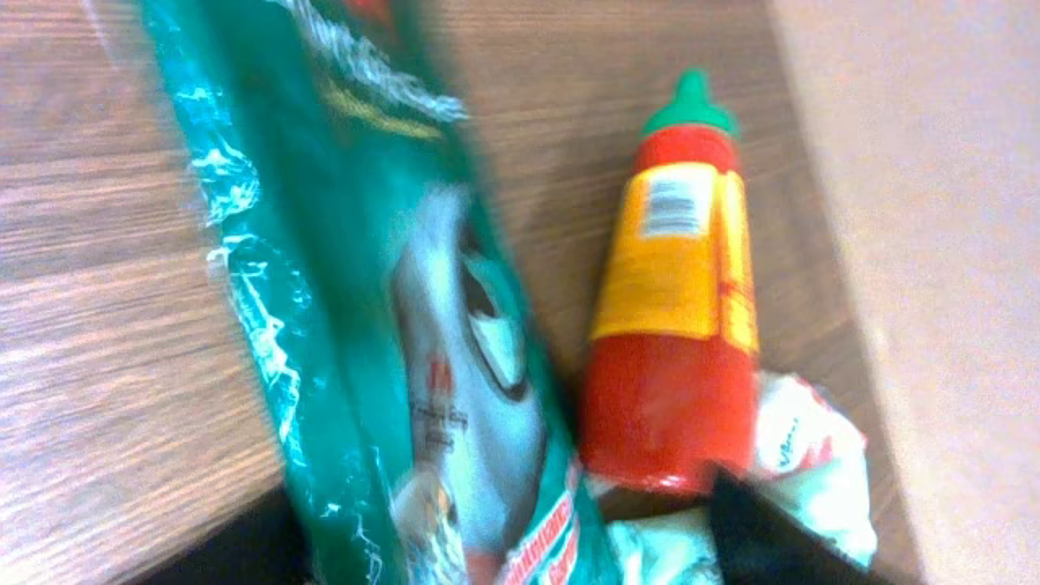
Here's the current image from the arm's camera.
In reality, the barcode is 0.018 m wide.
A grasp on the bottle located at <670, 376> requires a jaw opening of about 0.055 m.
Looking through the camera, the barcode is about 0.192 m away.
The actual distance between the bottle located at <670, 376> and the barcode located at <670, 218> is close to 0.059 m.
